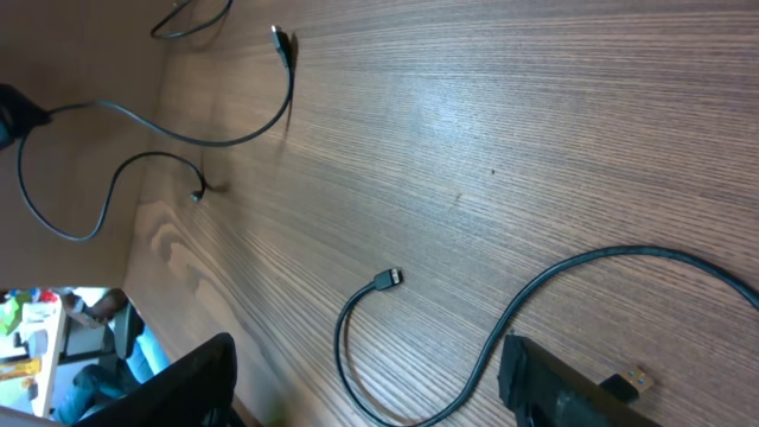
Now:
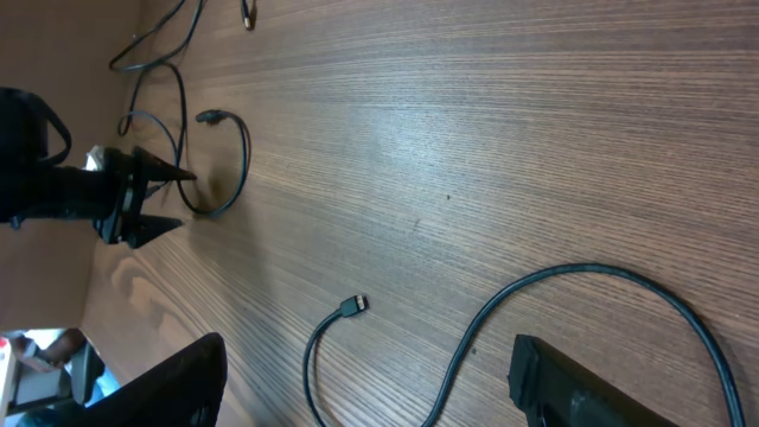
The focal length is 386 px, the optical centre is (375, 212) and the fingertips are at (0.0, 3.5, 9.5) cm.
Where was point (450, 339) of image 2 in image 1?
[487, 318]
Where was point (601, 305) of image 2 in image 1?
[657, 291]
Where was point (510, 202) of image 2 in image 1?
[561, 178]
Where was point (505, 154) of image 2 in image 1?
[558, 127]
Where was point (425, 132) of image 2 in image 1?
[471, 102]
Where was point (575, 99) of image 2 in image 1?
[643, 67]
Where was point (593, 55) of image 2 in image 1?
[668, 17]
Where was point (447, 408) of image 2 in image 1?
[480, 386]
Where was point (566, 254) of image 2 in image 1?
[620, 235]
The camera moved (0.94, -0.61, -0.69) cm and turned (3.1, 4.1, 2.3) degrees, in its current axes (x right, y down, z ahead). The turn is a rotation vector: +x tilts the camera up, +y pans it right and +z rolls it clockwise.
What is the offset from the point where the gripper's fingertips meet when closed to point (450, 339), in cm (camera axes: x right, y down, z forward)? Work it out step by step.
Match in image 1: (487, 318)
Lens distortion: small
Without the rotation = (487, 318) rotated by (-3.1, -4.1, -2.3) degrees = (464, 335)
Disparity in x = 464 - 450 = 14 px
Pixels from centre = 464 - 375 = 89 px
Depth = (focal length × move right - pixels from centre × move ahead) / disparity = (386 × 0.94 - 89 × (-0.69)) / 14 = (362.84 - (-61.41)) / 14 = 424.25 / 14 = 30.3 cm
Right of the camera = (x - centre x) × depth / focal length = (450 - 375) × 30.3 / 386 = 5.9 cm
Down from the camera = (y - centre y) × depth / focal length = (339 - 212) × 30.3 / 386 = 10.0 cm
Offset = (right, down, depth) - fingertips = (5.9, 10.0, 30.3) - (0.0, 3.5, 9.5) = (5.9, 6.5, 20.8) cm
If I closed now, would that point be between the fingertips? no
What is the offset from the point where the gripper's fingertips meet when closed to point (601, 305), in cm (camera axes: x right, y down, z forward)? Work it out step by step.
Match in image 1: (657, 291)
Lens distortion: small
Without the rotation = (657, 291) rotated by (-3.1, -4.1, -2.3) degrees = (623, 298)
Disparity in x = 623 - 601 = 22 px
Pixels from centre = 623 - 375 = 248 px
Depth = (focal length × move right - pixels from centre × move ahead) / disparity = (386 × 0.94 - 248 × (-0.69)) / 22 = (362.84 - (-171.12)) / 22 = 533.96 / 22 = 24.3 cm
Right of the camera ≈ 14.4 cm
Down from the camera ≈ 5.9 cm
Offset = (right, down, depth) - fingertips = (14.4, 5.9, 24.3) - (0.0, 3.5, 9.5) = (14.4, 2.4, 14.8) cm
If I closed now, would that point be between the fingertips? no
